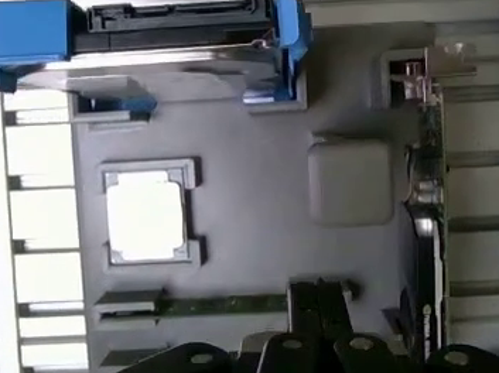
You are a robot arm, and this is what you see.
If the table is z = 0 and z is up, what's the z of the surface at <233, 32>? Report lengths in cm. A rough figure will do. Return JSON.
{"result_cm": 16}

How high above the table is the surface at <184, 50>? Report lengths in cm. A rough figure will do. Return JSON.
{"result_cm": 15}

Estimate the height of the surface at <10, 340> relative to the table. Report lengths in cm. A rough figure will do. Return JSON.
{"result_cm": 0}

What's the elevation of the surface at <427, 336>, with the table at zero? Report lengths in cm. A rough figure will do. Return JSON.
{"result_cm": 8}

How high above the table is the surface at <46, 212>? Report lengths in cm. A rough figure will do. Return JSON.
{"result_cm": 0}

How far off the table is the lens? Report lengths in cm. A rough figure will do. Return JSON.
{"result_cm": 34}

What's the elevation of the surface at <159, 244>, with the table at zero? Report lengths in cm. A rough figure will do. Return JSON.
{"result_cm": 2}

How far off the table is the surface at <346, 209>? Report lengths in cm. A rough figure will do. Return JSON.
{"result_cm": 14}

